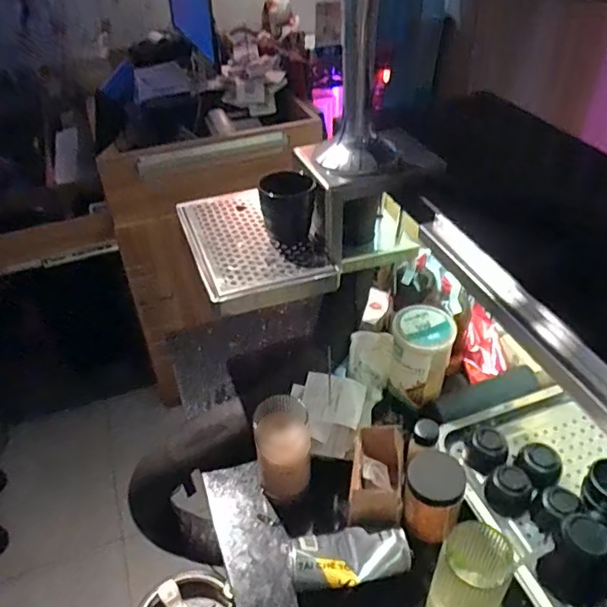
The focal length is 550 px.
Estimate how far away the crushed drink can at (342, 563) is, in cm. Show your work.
Edges: (290, 567), (410, 548)
Physical size ≈ 14.4 cm
Size in pixels = sqrt((410 - 290)^2 + (567 - 548)^2) = 121 px
Depth = focal length * physical size / size in pixels = 550 * 14.4 / 121 = 65.5 cm
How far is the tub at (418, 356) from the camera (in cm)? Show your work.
Edges: (433, 306), (407, 404)
Physical size ≈ 15.2 cm
Size in pixels = sqrt((433 - 407)^2 + (404 - 306)^2) = 101 px
Depth = focal length * physical size / size in pixels = 550 * 15.2 / 101 = 82.8 cm
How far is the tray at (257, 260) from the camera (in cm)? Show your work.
Edges: (208, 296), (338, 267)
Physical size ≈ 18.6 cm
Size in pixels = sqrt((338 - 208)^2 + (296 - 267)^2) = 133 px
Depth = focal length * physical size / size in pixels = 550 * 18.6 / 133 = 76.9 cm
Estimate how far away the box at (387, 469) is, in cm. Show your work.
Edges: (380, 425), (375, 526)
Physical size ≈ 12.9 cm
Size in pixels = sqrt((380 - 375)^2 + (526 - 425)^2) = 101 px
Depth = focal length * physical size / size in pixels = 550 * 12.9 / 101 = 70.2 cm
